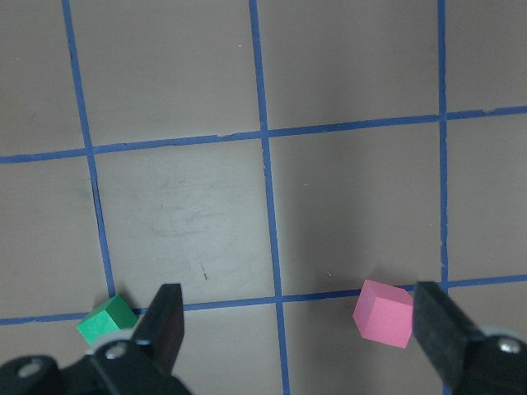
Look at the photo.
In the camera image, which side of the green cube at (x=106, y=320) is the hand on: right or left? Right.
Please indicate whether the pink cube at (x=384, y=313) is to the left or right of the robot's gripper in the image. Right.
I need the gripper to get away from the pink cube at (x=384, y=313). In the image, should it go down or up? Up.
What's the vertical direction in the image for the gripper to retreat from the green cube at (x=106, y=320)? Up.
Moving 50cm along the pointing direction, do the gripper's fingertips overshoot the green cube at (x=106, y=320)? Yes.
